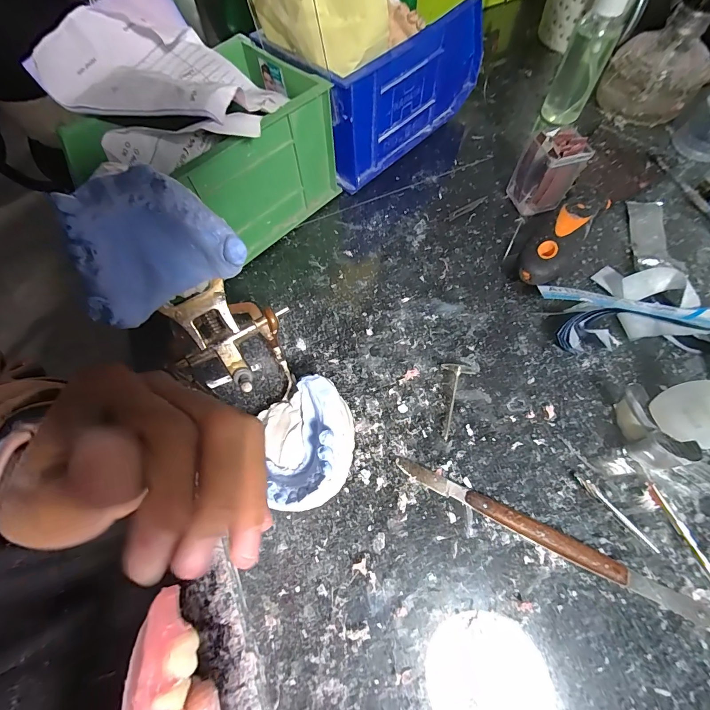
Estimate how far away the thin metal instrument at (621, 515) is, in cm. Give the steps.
Endpoints: (574, 472), (657, 554)
Actual span ≈ 6.5 cm
Span in the image = √((657 − 574)² + (554 − 472)²) = 117 px
Focal length ≈ 350 px
Depth = focal length × actual span / span in the image = 350 × 6.5 / 117 = 19.4 cm
